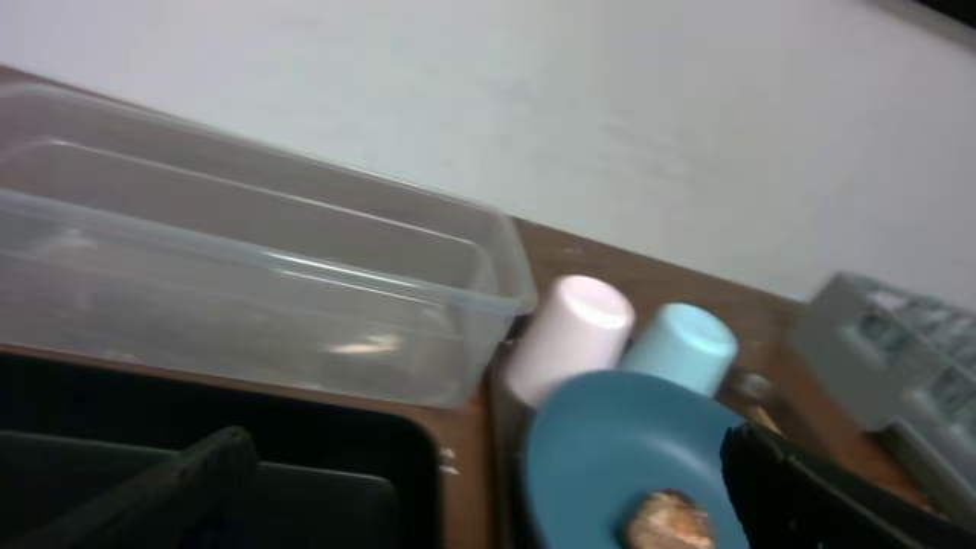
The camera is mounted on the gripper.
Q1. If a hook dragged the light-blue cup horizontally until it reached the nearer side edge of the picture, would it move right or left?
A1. right

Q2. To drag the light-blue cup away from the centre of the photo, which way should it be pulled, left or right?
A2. right

